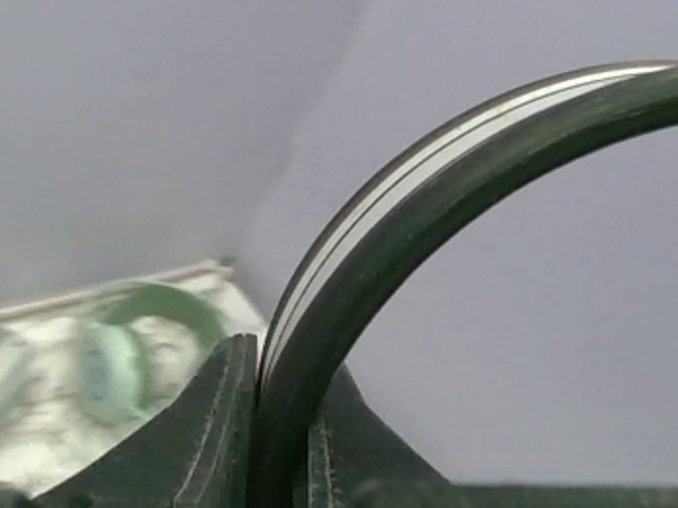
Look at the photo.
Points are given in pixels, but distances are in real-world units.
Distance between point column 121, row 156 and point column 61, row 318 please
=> 8.4 inches
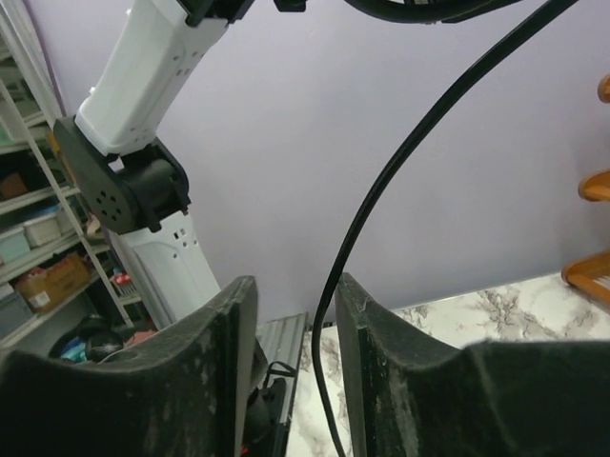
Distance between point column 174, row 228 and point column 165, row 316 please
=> 18.6 inches
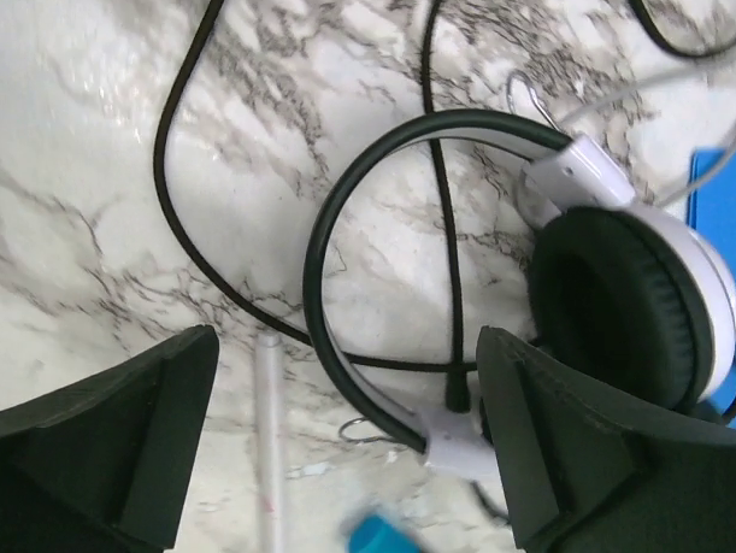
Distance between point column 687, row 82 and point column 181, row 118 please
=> 10.9 inches
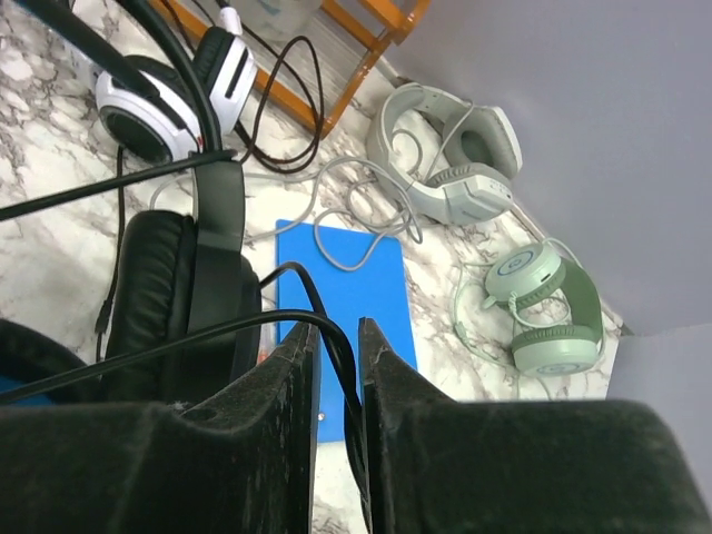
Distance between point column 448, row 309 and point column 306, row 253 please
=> 8.1 inches
